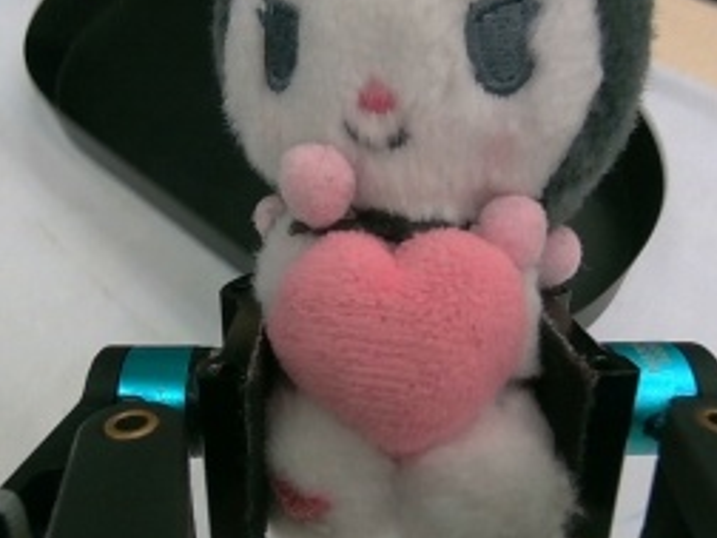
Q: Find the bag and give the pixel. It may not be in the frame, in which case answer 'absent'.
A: absent
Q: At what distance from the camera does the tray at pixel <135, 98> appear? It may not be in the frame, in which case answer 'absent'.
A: Approx. 29.5 cm
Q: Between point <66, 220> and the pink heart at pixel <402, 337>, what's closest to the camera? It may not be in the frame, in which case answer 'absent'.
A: The pink heart at pixel <402, 337>
